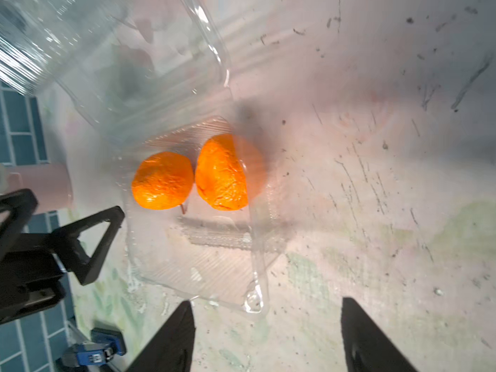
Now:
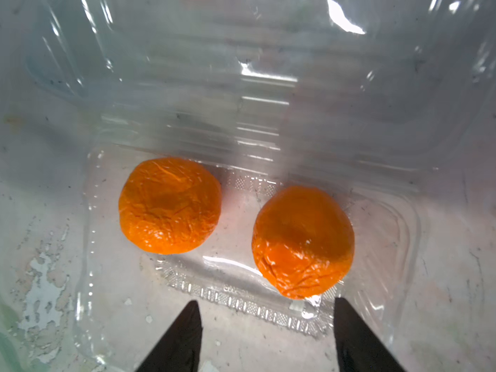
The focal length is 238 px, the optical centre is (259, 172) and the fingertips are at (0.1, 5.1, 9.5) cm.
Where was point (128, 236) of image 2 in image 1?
[138, 202]
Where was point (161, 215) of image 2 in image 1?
[143, 179]
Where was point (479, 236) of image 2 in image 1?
[337, 145]
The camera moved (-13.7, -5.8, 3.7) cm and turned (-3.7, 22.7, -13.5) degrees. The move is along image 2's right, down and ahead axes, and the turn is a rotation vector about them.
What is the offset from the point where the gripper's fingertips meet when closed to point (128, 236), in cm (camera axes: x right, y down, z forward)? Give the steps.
Match in image 1: (138, 202)
Lens distortion: small
Without the rotation = (138, 202) rotated by (3.7, -22.7, 13.5) degrees = (-23, 141)
Shift in x = -23 − 128 = -151 px
Pixels from centre = -23 − 259 = -282 px
Depth = (focal length × move right − pixels from centre × move ahead) / shift = (238 × (-13.7) − (-282) × 3.7) / (-151) = (-3260.6 − (-1043.4)) / (-151) = -2217.2 / (-151) = 14.7 cm
Right of the camera ≈ -8.1 cm
Down from the camera ≈ 3.7 cm
From the fingertips = (right, down, depth) − fingertips = (-8.1, 3.7, 14.7) − (0.1, 5.1, 9.5) = (-8.2, -1.4, 5.2) cm
Between the fingers? no
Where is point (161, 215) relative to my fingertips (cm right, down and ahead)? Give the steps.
Match in image 1: (143, 179)
Lens distortion: small
Without the rotation = (143, 179) rotated by (3.7, -22.7, 13.5) degrees = (-7, 112)
Shift in x = -7 − 161 = -168 px
Pixels from centre = -7 − 259 = -266 px
Depth = (focal length × move right − pixels from centre × move ahead) / shift = (238 × (-13.7) − (-266) × 3.7) / (-168) = (-3260.6 − (-984.2)) / (-168) = -2276.4 / (-168) = 13.6 cm
Right of the camera ≈ -5.6 cm
Down from the camera ≈ 2.3 cm
From the fingertips = (right, down, depth) − fingertips = (-5.6, 2.3, 13.6) − (0.1, 5.1, 9.5) = (-5.7, -2.8, 4.1) cm
Between the fingers? no
